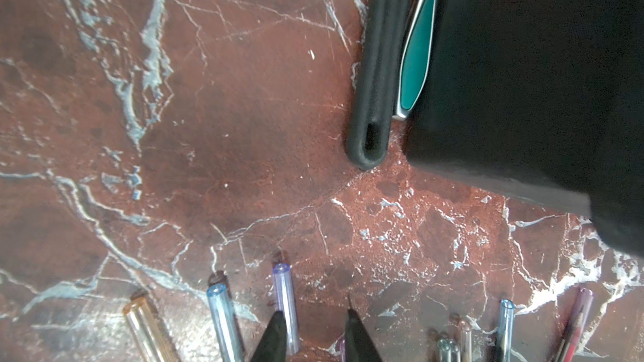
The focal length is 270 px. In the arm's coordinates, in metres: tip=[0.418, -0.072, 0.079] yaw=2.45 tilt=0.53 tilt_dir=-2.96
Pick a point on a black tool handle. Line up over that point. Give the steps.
Black tool handle: pixel (376, 88)
Going straight down, the gripper lands at: (279, 262)
Gap right in the image ≈ 0.052 m
Gap up in the image ≈ 0.089 m
Image right, in the arm's axes = (cos(yaw), sin(yaw)) = (cos(2.45), sin(2.45)) = (-0.770, 0.638)
Image up, in the arm's axes = (-sin(yaw), cos(yaw)) = (-0.638, -0.770)
Move = gap right × image right + gap up × image up = 0.052 × (-0.770, 0.638) + 0.089 × (-0.638, -0.770) = (-0.097, -0.035) m
Goal = tip + move = (0.418, -0.072) + (-0.097, -0.035) = (0.321, -0.107) m
Length of the move = √((-0.097)² + (-0.035)²) = 0.103 m
Lined up to begin with (within 0.02 m)? 0.103 ≥ 0.02, so no
